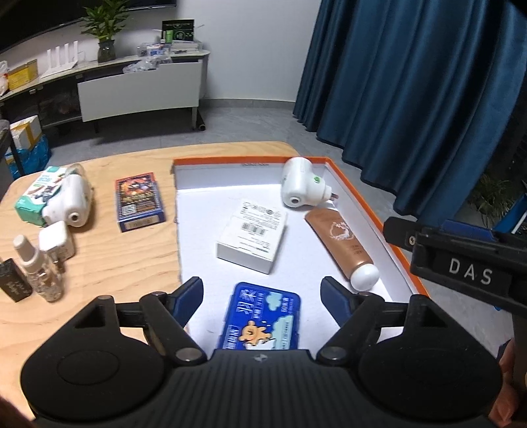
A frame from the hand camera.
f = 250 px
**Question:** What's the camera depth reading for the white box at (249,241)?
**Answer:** 25.0 centimetres.

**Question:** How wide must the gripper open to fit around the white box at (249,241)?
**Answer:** 5.8 centimetres.

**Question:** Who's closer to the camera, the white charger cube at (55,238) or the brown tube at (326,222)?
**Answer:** The white charger cube.

